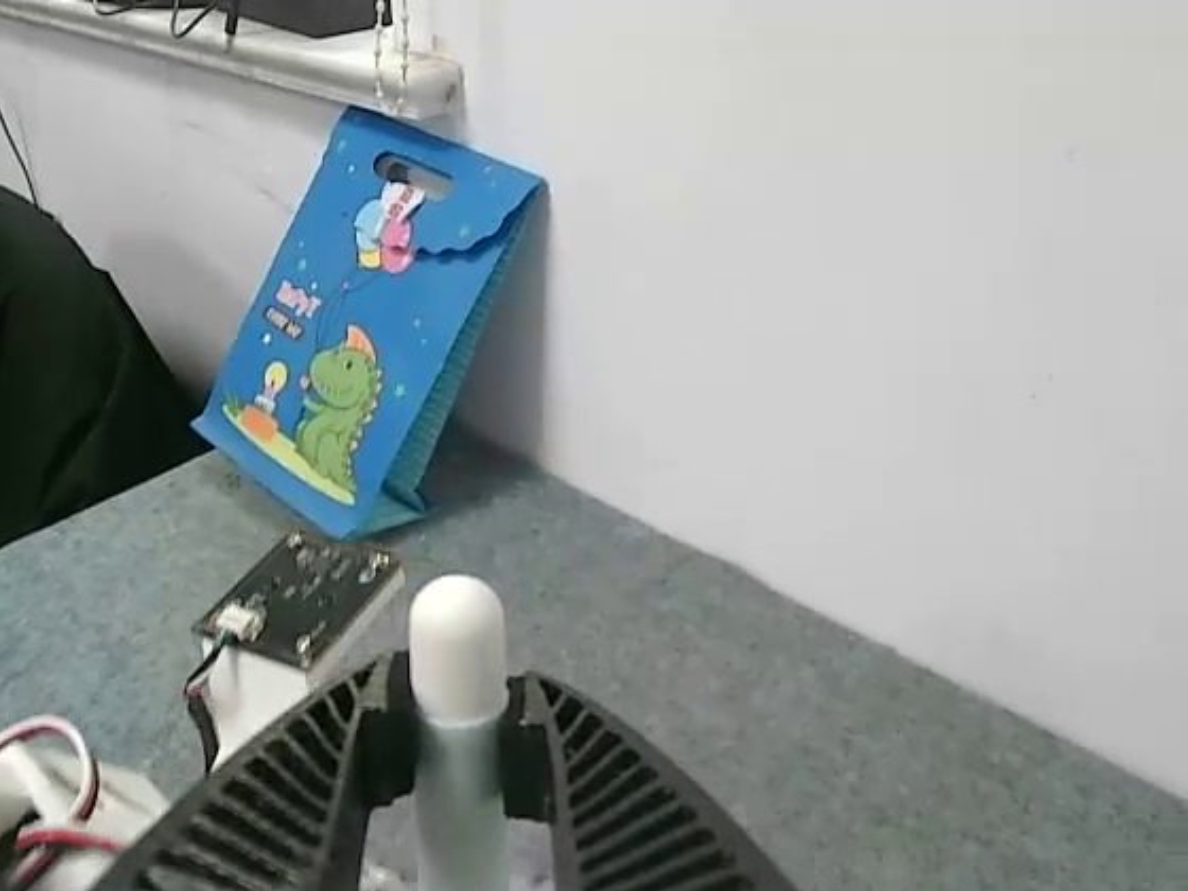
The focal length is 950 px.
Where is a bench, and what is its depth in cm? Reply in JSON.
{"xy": [934, 851], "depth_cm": 45.7}
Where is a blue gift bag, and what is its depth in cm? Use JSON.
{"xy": [372, 319], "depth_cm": 67.7}
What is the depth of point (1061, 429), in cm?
45.6
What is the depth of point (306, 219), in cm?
72.3
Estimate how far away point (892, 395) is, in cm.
50.8
